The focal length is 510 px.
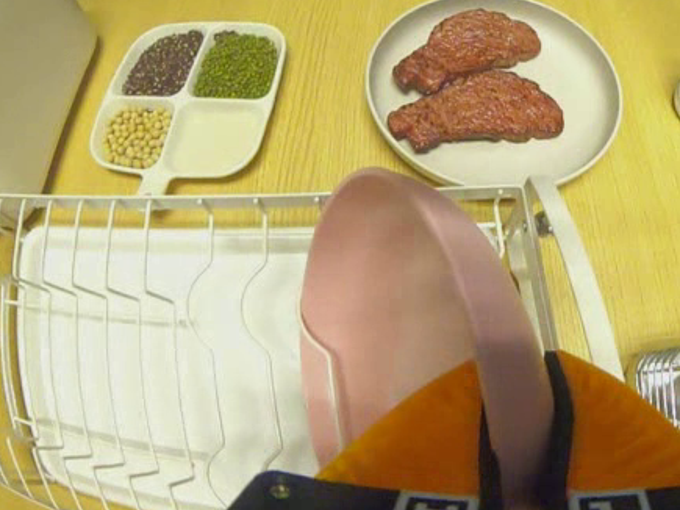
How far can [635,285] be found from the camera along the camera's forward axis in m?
0.314

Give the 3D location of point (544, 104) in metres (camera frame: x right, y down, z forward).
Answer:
(0.154, -0.132, 0.352)

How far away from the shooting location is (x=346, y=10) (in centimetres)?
43.5

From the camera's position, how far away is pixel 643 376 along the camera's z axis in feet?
0.905

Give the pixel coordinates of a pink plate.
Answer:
(397, 308)

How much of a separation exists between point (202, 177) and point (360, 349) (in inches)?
7.72

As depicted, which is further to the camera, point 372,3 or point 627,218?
point 372,3

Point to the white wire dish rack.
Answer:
[139,324]

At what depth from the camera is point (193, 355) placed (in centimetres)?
33.6

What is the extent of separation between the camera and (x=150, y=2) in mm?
477

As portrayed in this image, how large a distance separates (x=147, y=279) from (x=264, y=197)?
0.451 ft

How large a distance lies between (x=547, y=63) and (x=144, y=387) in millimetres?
434

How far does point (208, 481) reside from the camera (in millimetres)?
307

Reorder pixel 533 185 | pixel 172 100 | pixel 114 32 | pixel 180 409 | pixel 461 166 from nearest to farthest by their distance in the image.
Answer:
pixel 533 185
pixel 180 409
pixel 461 166
pixel 172 100
pixel 114 32

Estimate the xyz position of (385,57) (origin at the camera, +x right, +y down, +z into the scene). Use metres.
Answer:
(0.030, -0.181, 0.385)

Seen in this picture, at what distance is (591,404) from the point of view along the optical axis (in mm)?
105

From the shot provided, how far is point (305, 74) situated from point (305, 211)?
147 millimetres

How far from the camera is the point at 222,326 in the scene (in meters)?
0.339

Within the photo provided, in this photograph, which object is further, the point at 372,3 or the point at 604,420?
the point at 372,3
